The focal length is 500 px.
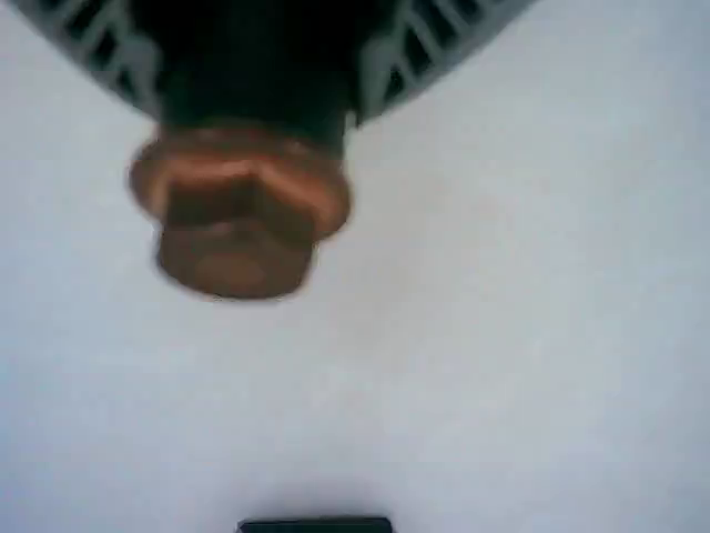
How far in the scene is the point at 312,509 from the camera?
18.8 centimetres

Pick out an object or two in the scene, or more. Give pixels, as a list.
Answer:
- sleeved bolt [239,212]
- black sleeve [250,50]
